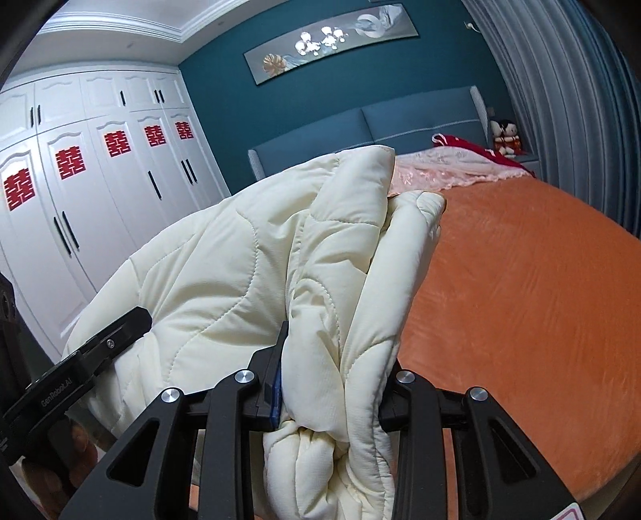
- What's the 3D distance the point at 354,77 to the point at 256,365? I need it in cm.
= 214.0
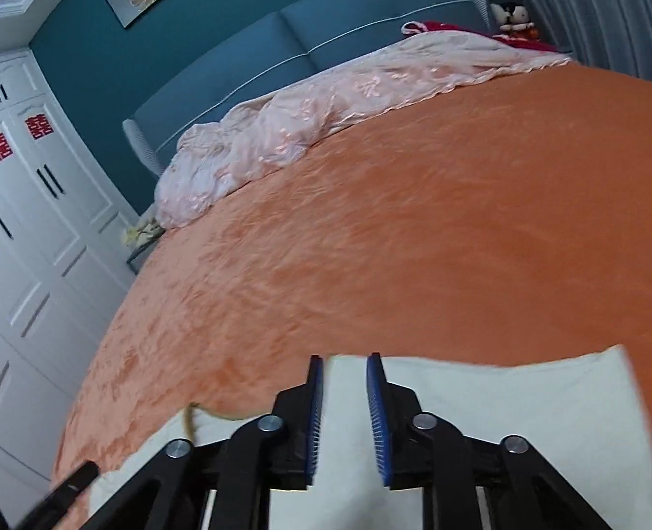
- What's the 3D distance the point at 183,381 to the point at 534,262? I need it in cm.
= 41.4
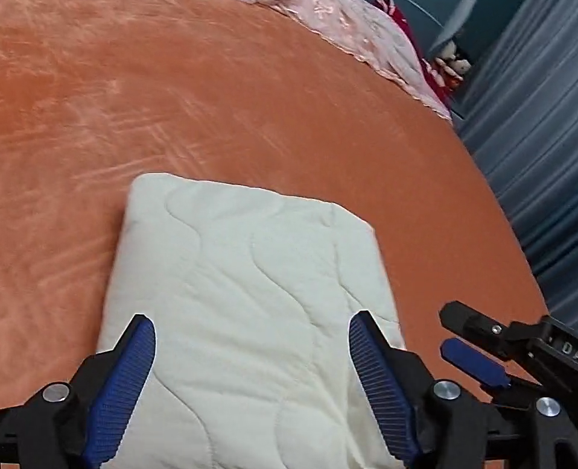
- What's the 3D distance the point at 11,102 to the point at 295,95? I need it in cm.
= 60.1
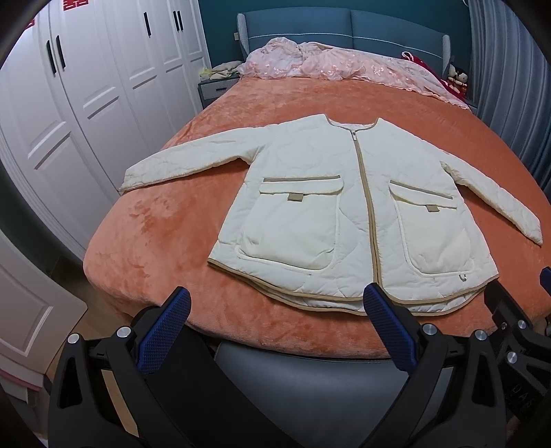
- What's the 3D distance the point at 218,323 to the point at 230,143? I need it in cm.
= 44.8
